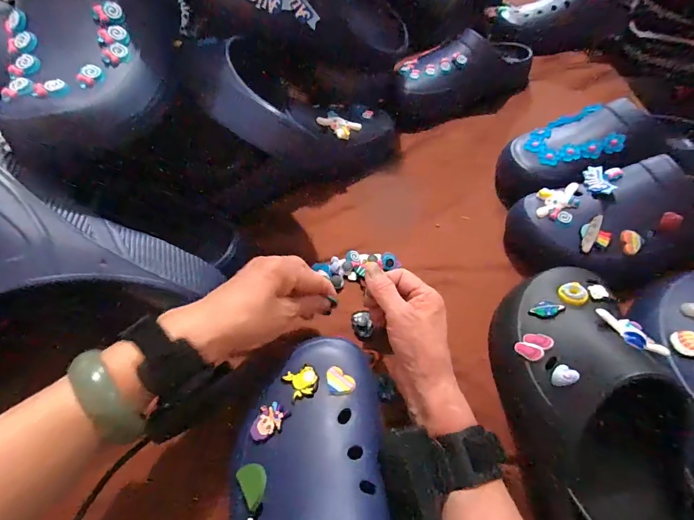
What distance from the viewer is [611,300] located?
1.143 feet

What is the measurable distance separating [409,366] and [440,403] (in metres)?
0.035

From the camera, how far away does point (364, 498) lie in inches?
10.17

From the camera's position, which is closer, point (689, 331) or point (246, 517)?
point (246, 517)

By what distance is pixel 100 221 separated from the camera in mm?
324

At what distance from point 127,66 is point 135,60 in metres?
0.010

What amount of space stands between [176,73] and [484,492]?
1.425ft

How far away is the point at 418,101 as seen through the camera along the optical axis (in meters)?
0.557

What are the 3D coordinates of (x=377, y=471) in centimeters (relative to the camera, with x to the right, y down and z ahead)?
(2.2, 15.3, 27.0)

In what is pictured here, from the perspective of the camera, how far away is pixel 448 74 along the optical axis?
22.36 inches

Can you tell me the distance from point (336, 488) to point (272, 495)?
0.045 meters

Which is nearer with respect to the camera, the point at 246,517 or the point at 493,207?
the point at 246,517

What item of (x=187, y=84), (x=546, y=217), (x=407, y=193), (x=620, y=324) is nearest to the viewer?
(x=620, y=324)

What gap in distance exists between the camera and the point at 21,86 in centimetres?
29.0

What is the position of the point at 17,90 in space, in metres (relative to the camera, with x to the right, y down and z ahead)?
(-0.256, -0.132, 0.289)

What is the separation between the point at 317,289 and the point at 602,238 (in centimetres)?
30.3

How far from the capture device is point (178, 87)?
349 millimetres

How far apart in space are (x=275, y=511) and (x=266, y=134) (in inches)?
14.30

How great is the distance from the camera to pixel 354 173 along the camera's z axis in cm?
51.1

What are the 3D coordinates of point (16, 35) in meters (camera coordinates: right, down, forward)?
(-0.271, -0.185, 0.305)

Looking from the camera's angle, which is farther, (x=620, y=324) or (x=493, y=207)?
(x=493, y=207)

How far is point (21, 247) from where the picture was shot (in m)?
0.287

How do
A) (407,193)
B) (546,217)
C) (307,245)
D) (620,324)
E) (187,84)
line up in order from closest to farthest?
(620,324), (187,84), (546,217), (307,245), (407,193)
